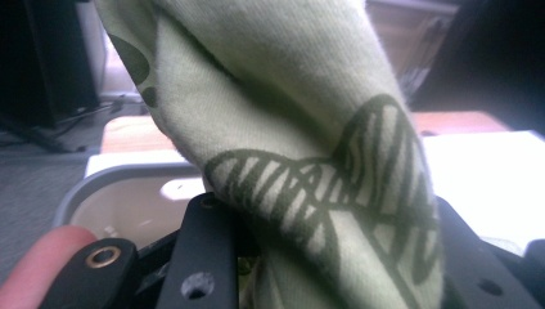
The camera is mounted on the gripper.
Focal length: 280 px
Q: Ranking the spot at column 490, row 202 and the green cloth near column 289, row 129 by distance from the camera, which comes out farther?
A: the spot at column 490, row 202
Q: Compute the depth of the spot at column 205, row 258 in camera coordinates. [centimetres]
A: 6.5 cm
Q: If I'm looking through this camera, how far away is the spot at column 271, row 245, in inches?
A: 2.7 in
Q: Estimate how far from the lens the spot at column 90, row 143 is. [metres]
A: 1.196 m
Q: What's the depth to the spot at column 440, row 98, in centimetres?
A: 134.2 cm
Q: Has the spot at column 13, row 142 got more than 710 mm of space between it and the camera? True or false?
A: true
